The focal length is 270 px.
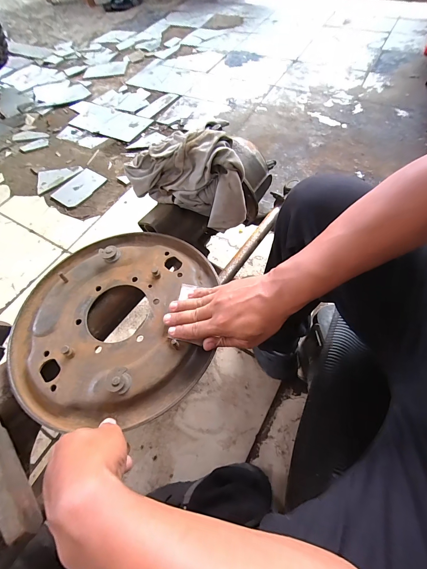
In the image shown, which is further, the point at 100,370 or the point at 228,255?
the point at 228,255

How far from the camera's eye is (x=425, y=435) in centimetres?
26.0

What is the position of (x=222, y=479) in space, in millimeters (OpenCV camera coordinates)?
(16, 341, 490)

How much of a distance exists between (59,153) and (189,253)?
3.580 feet

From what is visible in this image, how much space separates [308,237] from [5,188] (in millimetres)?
1230

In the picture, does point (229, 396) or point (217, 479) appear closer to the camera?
point (217, 479)

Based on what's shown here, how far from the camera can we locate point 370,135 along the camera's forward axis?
1057mm

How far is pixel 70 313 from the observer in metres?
0.403

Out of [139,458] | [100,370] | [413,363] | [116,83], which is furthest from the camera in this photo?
[116,83]

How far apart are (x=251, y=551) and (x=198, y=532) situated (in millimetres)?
35

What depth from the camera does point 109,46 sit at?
1653 millimetres

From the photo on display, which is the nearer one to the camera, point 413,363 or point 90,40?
point 413,363

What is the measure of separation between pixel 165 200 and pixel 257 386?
1.613 feet

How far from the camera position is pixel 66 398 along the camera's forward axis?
0.343 metres

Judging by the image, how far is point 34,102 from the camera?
54.07 inches

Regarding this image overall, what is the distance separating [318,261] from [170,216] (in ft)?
0.954

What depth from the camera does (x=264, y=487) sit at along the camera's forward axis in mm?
483

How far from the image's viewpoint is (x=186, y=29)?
168.8cm

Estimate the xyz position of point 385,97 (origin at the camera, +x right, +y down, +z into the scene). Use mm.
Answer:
(769, -839, 1151)

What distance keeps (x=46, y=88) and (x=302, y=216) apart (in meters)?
1.778

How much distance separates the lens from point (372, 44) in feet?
4.401

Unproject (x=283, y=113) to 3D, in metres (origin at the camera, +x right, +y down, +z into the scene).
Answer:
(0.318, -0.778, 1.179)

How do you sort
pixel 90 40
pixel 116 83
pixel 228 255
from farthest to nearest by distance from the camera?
1. pixel 90 40
2. pixel 116 83
3. pixel 228 255
